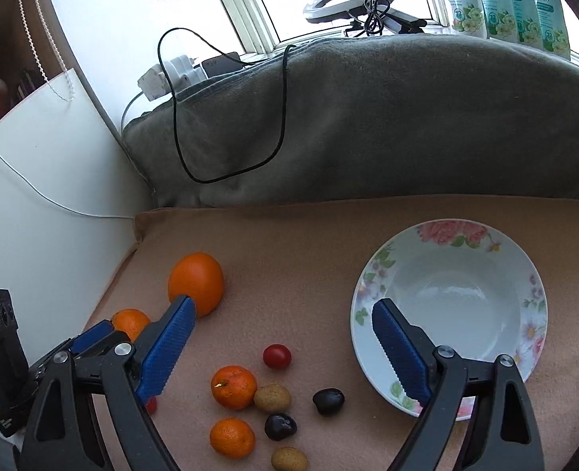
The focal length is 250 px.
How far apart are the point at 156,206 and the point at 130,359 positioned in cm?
42.2

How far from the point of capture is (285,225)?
31.9cm

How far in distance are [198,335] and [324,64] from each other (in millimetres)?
309

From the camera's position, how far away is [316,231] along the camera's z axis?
0.293 m

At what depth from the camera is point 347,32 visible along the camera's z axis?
0.401m

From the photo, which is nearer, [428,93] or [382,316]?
[382,316]

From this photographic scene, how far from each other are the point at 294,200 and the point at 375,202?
10.2cm

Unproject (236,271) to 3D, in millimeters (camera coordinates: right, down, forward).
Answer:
(-65, 45, 294)

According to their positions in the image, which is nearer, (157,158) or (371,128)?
(371,128)

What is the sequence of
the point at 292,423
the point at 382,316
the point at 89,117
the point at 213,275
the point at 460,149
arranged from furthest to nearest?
the point at 89,117, the point at 213,275, the point at 460,149, the point at 292,423, the point at 382,316

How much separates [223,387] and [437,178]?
29.2 cm

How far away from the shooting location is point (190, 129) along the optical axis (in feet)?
0.887

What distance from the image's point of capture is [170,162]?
0.357 m

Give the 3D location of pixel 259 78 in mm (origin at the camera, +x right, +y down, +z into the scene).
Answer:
(-30, -163, 216)

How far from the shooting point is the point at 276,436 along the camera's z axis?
14.0 cm

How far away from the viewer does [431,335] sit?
166 mm

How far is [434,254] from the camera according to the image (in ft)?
0.664

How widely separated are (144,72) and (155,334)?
554 mm

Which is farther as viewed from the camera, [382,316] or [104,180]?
[104,180]

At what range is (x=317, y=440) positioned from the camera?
0.140 meters

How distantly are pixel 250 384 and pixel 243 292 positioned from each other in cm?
11.2

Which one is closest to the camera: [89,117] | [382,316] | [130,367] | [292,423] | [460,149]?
[130,367]

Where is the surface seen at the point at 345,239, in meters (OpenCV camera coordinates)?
(0.063, 0.004, 0.270)
